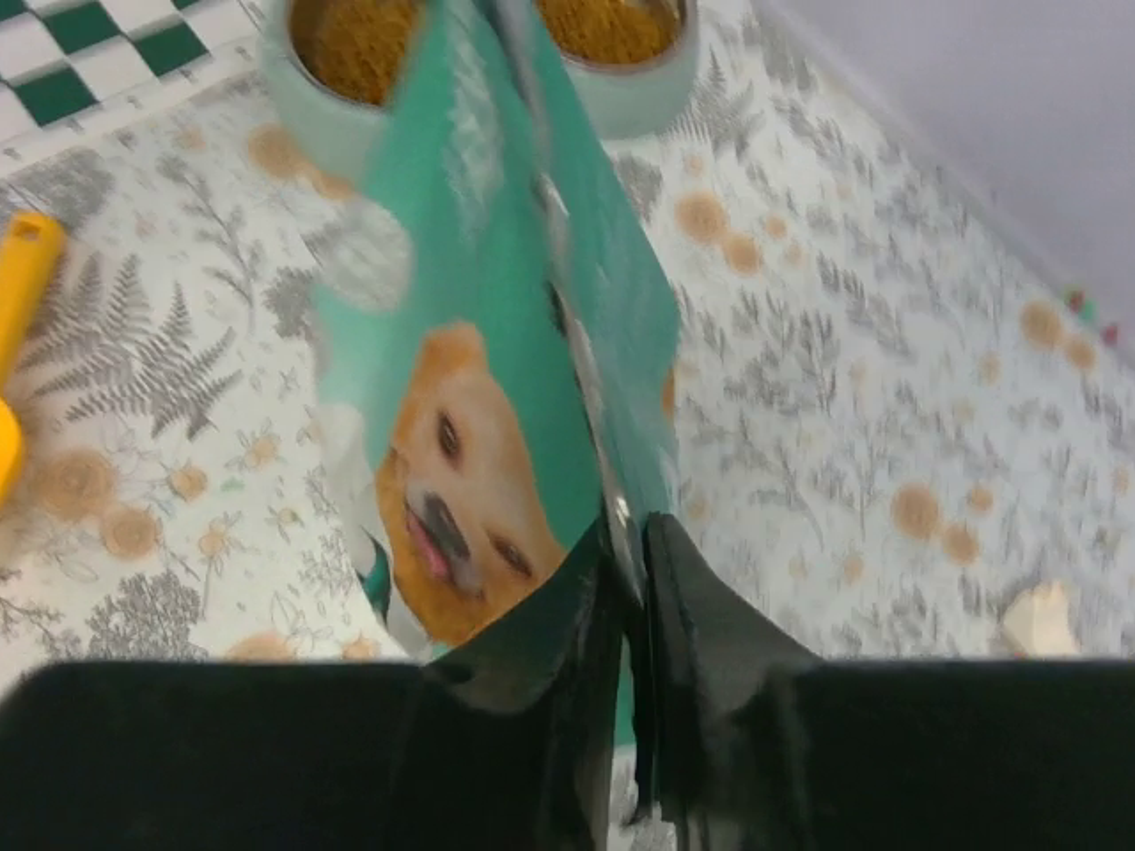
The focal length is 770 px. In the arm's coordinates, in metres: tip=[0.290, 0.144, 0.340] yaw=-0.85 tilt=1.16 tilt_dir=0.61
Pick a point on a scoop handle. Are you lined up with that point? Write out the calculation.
Scoop handle: pixel (18, 275)
Where the gripper would land if it went straight down: (510, 609)
Offset right in the image ≈ -0.276 m
Offset up in the image ≈ 0.172 m
Image right, in the arm's axes = (cos(yaw), sin(yaw)) = (cos(-0.85), sin(-0.85)) = (0.660, -0.751)
Image up, in the arm's axes = (-sin(yaw), cos(yaw)) = (0.751, 0.660)
Move = offset right × image right + offset up × image up = -0.276 × (0.660, -0.751) + 0.172 × (0.751, 0.660) = (-0.053, 0.321) m
New position = tip + move = (0.290, 0.144) + (-0.053, 0.321) = (0.237, 0.465) m
Length of the move = √((-0.053)² + 0.321²) = 0.325 m
Lined up (within 0.02 m)? 0.325 ≥ 0.02, so no
